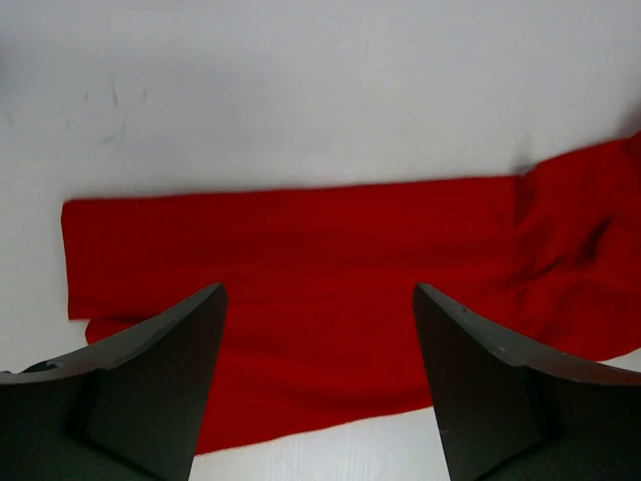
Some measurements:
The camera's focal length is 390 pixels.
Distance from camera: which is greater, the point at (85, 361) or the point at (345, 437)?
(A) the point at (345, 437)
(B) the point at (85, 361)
A
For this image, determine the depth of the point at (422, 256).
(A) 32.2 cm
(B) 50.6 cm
A
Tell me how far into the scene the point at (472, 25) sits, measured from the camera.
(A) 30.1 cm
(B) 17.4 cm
A
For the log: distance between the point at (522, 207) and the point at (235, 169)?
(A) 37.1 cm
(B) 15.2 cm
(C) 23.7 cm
C
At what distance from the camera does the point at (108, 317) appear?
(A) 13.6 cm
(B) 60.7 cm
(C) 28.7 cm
C
